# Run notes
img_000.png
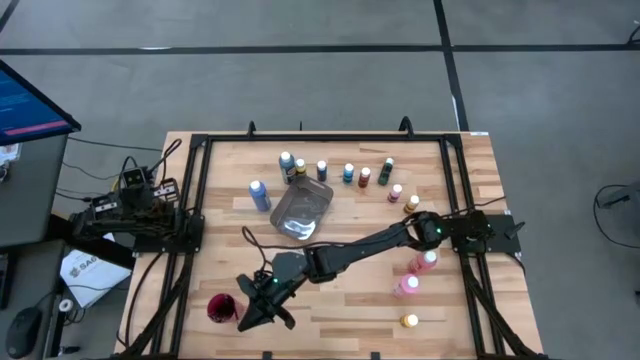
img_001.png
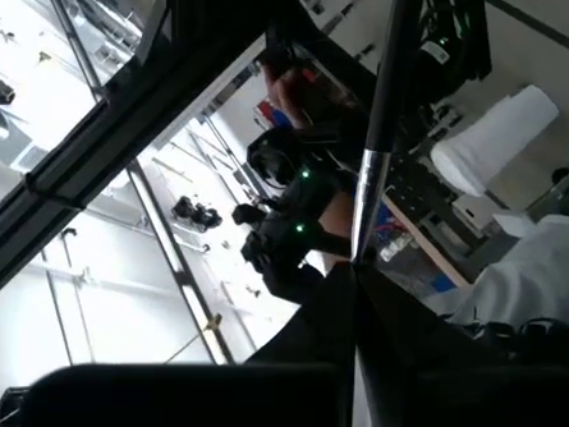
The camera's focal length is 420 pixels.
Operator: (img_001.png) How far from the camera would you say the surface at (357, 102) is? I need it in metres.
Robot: 0.51 m
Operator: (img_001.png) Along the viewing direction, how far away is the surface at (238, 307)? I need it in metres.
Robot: 3.99 m
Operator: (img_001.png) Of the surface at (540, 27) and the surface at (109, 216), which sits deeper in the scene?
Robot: the surface at (109, 216)
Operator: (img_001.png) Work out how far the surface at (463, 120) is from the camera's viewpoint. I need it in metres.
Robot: 2.85 m
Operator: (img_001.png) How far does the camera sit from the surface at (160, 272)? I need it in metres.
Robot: 3.90 m
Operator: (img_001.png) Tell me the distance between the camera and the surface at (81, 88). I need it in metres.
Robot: 4.27 m
